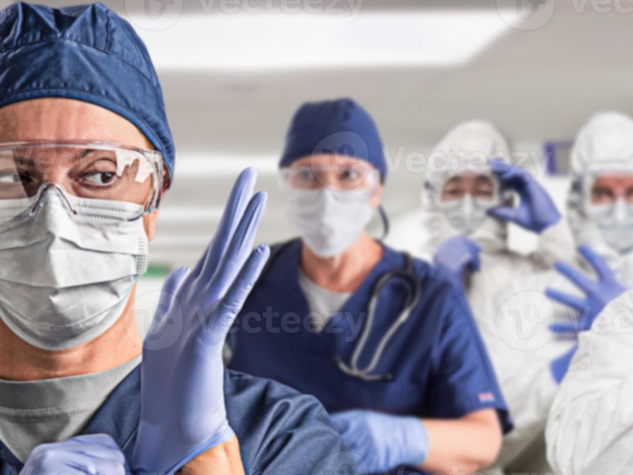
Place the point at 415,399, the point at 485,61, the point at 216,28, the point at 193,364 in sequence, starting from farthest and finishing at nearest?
the point at 485,61, the point at 216,28, the point at 415,399, the point at 193,364

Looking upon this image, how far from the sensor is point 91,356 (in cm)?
136

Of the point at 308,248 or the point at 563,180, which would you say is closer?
the point at 308,248

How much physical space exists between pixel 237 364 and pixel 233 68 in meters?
1.15

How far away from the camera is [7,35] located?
53.6 inches

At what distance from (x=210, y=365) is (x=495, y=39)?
7.46ft

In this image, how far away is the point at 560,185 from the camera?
154 inches

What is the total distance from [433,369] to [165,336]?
1180 millimetres

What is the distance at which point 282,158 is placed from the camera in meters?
2.31

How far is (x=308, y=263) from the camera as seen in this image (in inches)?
90.9

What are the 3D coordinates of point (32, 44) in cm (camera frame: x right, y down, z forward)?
(-46, -31, 134)

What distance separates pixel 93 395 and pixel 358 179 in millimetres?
1075

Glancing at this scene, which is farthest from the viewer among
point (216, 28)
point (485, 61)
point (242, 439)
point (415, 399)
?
point (485, 61)

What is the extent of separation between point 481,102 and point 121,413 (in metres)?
2.71

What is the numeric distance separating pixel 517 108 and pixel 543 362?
1131 millimetres

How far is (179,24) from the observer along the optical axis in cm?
250

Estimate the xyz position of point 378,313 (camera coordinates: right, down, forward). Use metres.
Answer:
(0.16, 0.20, 2.24)

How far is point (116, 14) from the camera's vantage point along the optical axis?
146 centimetres

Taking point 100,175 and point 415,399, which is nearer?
point 100,175

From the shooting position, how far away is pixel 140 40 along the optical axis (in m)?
1.47

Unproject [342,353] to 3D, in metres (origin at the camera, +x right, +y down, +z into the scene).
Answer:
(0.06, 0.30, 2.18)

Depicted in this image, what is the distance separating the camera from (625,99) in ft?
11.7

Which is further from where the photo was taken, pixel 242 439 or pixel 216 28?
pixel 216 28
